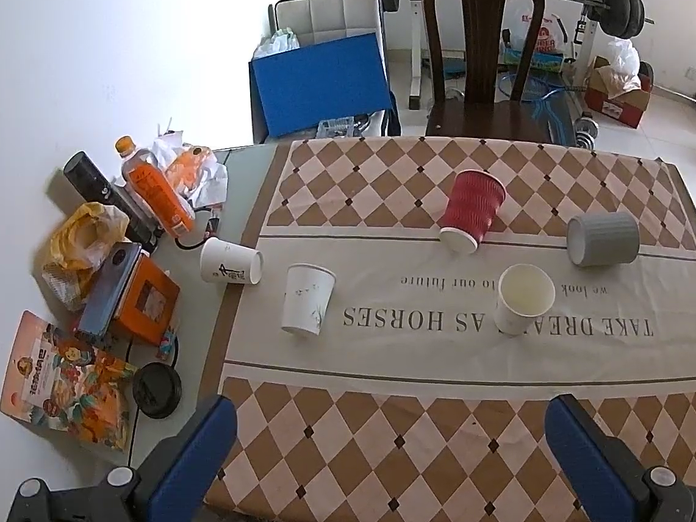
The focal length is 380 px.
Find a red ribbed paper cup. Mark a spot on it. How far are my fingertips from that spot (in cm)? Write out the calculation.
Where the fingertips would meet: at (387, 385), depth: about 13.1 cm
Red ribbed paper cup: at (471, 218), depth: about 54.0 cm
Forward = object depth - fingertip depth = 54.0 - 13.1 = 40.9 cm
Right of the fingertips: about 12.4 cm
Down from the fingertips: about -13.7 cm
Straight-line distance = sqrt(forward^2 + right^2 + down^2) = sqrt(40.9^2 + 12.4^2 + (-13.7)^2) = 44.9 cm
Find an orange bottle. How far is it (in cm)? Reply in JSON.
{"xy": [154, 185], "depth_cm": 53.5}
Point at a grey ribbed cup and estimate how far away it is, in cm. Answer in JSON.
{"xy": [602, 238], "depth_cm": 49.4}
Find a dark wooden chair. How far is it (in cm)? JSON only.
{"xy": [480, 56], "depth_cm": 113.2}
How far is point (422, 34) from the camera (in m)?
1.991
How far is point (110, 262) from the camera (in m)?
0.481
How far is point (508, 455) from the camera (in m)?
0.437
